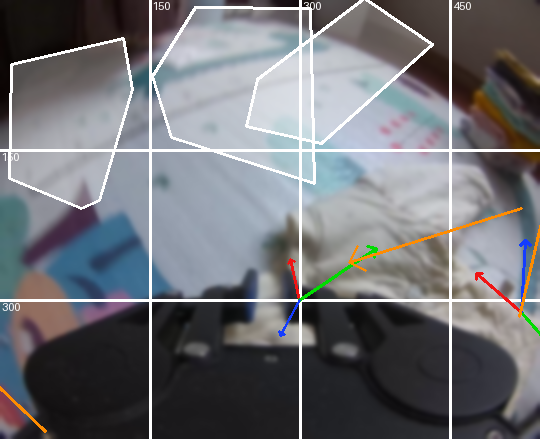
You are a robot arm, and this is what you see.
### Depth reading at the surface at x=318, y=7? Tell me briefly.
37.3 inches, roughly.

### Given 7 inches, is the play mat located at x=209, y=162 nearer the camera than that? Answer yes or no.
no

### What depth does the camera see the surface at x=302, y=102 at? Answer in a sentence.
That's 15.5 inches.

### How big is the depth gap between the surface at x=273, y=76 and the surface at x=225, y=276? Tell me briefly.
Just about 9.8 inches.

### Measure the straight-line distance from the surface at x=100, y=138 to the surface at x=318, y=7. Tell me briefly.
Roughly 50.7 inches in a straight line.

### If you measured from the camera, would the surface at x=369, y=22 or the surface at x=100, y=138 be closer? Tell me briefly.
Closer: the surface at x=100, y=138

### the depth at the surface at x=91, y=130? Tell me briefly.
Somewhere near 12.8 inches.

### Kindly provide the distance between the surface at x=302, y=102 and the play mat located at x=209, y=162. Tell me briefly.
roughly 8.4 inches

